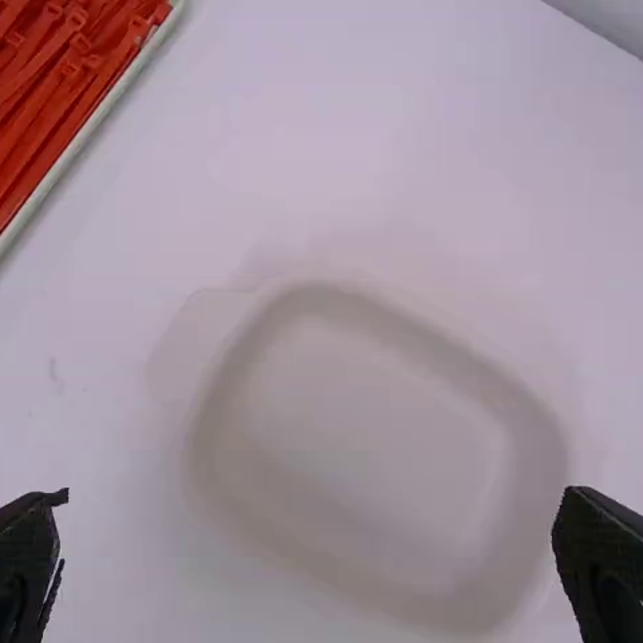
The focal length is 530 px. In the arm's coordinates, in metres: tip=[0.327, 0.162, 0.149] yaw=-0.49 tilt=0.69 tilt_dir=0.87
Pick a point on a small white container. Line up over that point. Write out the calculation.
Small white container: at (373, 457)
Going straight down, the gripper lands at: (252, 471)
Error right in the picture ≈ 0.065 m
Error up in the picture ≈ 0.006 m
Picture right, in the arm's axes = (cos(yaw), sin(yaw)) = (cos(-0.49), sin(-0.49)) = (0.882, -0.471)
Picture up, in the arm's axes = (-sin(yaw), cos(yaw)) = (0.471, 0.882)
Move = error right × picture right + error up × picture up = 0.065 × (0.882, -0.471) + 0.006 × (0.471, 0.882) = (0.060, -0.025) m
New position = tip + move = (0.327, 0.162) + (0.060, -0.025) = (0.387, 0.137) m
Length of the move = √(0.060² + (-0.025)²) = 0.065 m
Lined up to begin with (within 0.02 m)? 0.065 ≥ 0.02, so no
